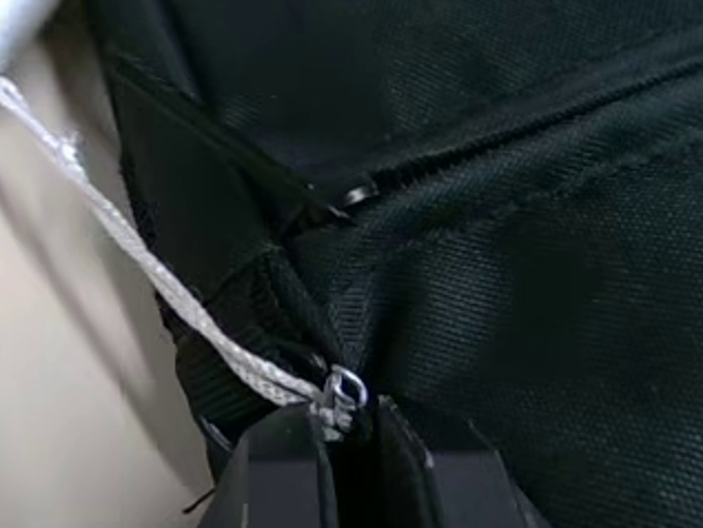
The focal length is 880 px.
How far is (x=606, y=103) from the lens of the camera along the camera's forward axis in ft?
0.369

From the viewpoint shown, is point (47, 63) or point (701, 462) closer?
point (701, 462)

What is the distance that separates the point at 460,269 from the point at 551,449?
2.4cm

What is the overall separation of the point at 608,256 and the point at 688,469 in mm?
27

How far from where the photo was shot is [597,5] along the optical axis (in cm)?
12.2

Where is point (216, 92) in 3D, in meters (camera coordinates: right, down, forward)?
(-0.019, -0.024, 0.123)

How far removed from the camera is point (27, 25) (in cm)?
12.9

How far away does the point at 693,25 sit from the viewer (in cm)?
12.0

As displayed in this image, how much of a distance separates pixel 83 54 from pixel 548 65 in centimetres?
7.3

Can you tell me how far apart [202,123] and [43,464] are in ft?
0.168

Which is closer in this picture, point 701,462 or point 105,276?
point 701,462

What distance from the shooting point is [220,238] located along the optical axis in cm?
11.0

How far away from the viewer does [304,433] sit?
0.081 m

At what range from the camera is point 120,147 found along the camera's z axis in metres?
0.129

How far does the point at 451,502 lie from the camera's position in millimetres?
71

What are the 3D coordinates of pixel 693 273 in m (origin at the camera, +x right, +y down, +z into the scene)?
(0.040, 0.001, 0.107)

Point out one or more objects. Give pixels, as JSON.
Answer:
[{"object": "thin cord", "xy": [145, 256]}]
